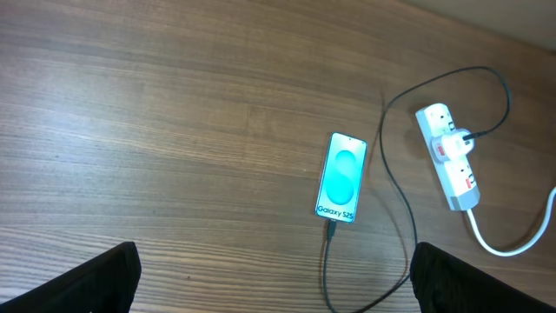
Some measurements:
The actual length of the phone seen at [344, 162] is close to 14.5 cm.
